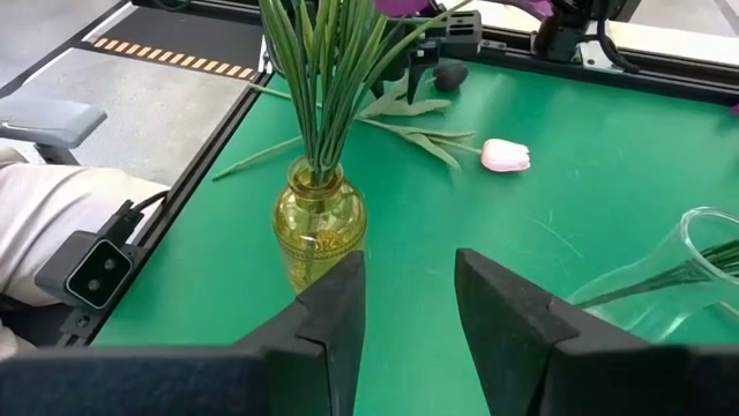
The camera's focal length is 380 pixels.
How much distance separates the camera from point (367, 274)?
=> The camera is 34.2 centimetres from point (367, 274).
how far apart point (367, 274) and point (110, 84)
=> 194.8 centimetres
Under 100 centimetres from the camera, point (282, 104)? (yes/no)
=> Yes.
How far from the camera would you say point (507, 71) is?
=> I'd estimate 54.3 centimetres.
